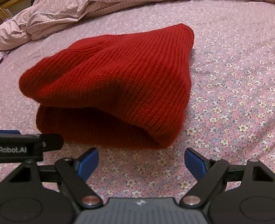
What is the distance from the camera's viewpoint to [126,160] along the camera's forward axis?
20.7cm

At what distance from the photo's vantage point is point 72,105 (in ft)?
0.575

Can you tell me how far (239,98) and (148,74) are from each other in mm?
152

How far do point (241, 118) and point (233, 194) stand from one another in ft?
0.586

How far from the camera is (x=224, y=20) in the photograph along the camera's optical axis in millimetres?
406

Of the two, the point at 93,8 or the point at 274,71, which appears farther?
the point at 93,8

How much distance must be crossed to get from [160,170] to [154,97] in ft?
0.285

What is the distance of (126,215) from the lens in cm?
5.0

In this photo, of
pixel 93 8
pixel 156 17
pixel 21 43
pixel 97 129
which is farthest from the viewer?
pixel 21 43

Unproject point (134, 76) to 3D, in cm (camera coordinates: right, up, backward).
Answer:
(-0.3, 3.2, -15.5)

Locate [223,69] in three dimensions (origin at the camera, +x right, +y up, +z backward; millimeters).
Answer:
(151, 74, -269)

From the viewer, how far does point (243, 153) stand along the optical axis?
178 mm

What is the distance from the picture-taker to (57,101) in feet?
0.570

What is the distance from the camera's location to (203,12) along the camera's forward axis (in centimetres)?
47.1

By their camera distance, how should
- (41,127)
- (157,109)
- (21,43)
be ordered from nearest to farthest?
(157,109) < (41,127) < (21,43)

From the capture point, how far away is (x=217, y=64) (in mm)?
280

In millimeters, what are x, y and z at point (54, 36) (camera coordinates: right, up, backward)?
(-371, 336, -653)

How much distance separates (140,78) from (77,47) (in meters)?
0.106

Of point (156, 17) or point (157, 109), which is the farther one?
point (156, 17)

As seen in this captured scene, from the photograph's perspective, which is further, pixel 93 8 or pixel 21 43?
pixel 21 43

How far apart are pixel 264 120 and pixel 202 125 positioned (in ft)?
0.292

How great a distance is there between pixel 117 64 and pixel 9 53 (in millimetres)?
968

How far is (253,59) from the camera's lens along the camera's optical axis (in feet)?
0.862
